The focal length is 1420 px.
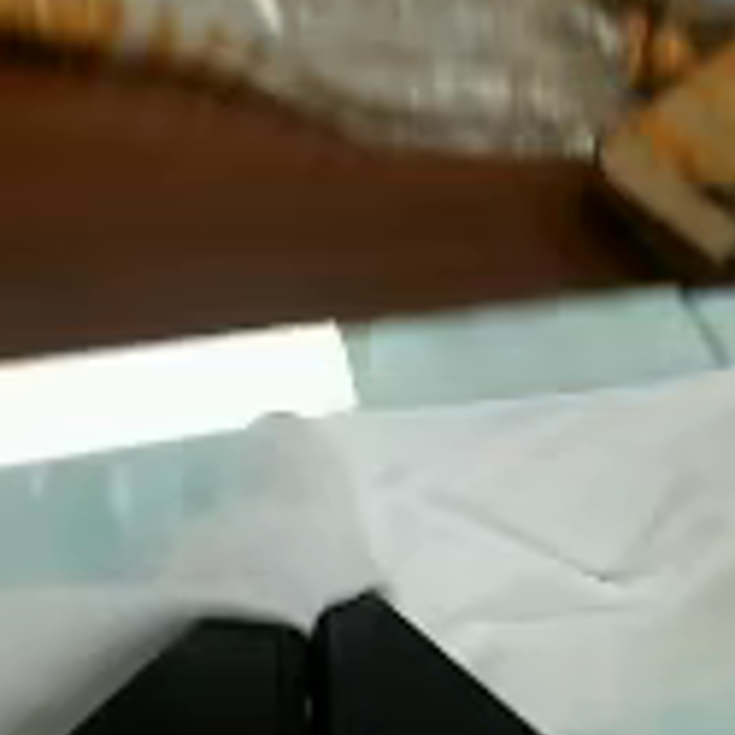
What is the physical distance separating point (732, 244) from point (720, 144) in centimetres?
35.1

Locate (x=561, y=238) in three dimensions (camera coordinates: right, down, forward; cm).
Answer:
(33.3, -22.3, 244.8)

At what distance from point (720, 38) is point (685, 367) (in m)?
2.499

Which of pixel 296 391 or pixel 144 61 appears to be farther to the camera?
pixel 144 61

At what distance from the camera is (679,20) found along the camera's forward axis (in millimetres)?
3274

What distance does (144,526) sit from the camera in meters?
0.714

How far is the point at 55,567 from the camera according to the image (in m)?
0.678

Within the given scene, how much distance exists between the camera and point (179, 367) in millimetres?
780

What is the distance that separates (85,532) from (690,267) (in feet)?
6.610

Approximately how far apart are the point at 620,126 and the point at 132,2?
1438 millimetres

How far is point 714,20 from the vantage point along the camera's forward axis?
3.362 meters

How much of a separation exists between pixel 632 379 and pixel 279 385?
286 mm

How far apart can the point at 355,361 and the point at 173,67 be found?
2.855ft

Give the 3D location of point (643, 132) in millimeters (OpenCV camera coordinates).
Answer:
(529, -451, 2733)

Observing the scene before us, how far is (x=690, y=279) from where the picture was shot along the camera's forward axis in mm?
2570

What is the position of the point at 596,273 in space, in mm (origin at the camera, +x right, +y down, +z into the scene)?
(394, -162, 2447)

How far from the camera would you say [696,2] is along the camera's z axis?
11.080 feet

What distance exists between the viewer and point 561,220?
8.139ft

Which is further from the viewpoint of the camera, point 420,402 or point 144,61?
point 144,61

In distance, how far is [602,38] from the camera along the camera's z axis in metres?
3.038
